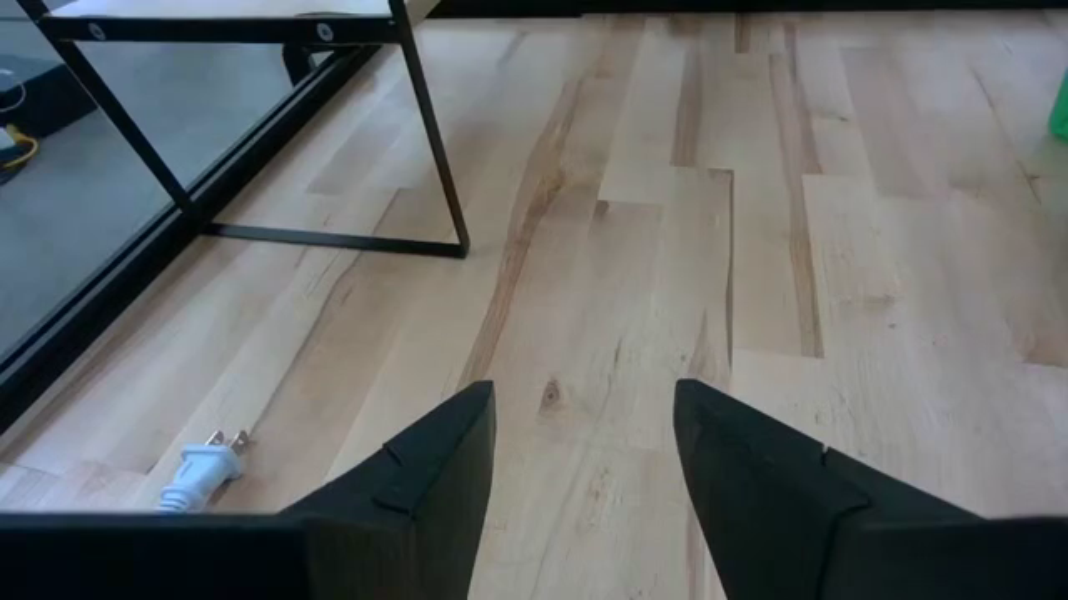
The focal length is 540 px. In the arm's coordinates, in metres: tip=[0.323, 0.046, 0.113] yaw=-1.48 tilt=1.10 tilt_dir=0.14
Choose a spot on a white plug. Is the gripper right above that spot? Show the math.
White plug: at (202, 472)
Going straight down, the gripper lands at: (600, 586)
Gap right in the image ≈ -0.168 m
Gap up in the image ≈ 0.042 m
Image right, in the arm's axes = (cos(yaw), sin(yaw)) = (cos(-1.48), sin(-1.48)) = (0.091, -0.996)
Image up, in the arm's axes = (-sin(yaw), cos(yaw)) = (0.996, 0.091)
Move = gap right * image right + gap up * image up = -0.168 * (0.091, -0.996) + 0.042 * (0.996, 0.091) = (0.027, 0.171) m
Target = tip + move = (0.323, 0.046) + (0.027, 0.171) = (0.350, 0.217) m
Distance to move = sqrt(0.027^2 + 0.171^2) = 0.173 m
Lined up (within 0.02 m)? 0.173 >= 0.02, so no
